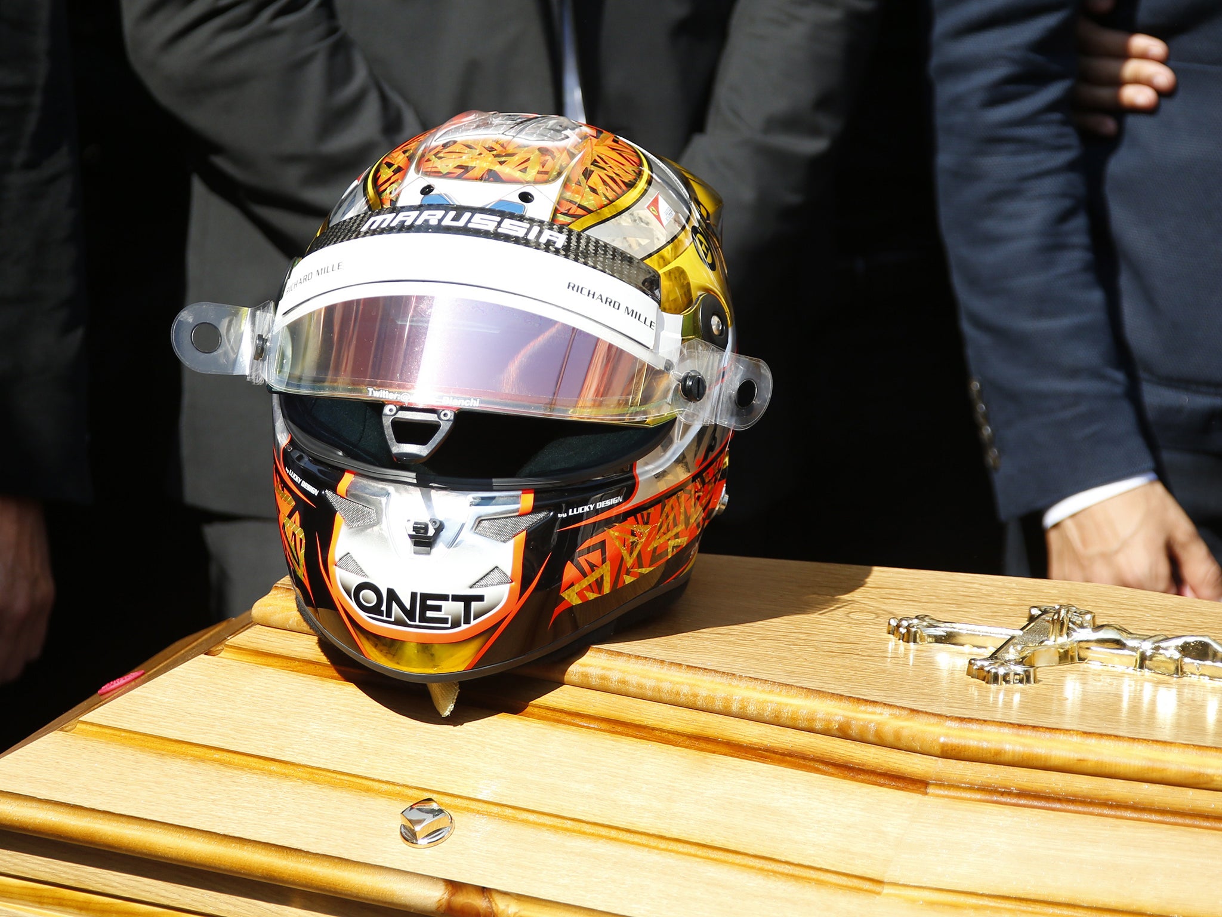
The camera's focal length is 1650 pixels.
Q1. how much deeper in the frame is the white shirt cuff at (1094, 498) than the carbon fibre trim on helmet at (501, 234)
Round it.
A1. 9 in more distance.

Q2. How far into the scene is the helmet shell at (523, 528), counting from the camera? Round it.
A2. I'd say 34 in.

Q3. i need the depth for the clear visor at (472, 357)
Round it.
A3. Around 33 in.

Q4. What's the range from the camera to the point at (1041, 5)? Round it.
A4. Looks like 42 in.

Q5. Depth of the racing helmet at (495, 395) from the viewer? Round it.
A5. Roughly 33 in.

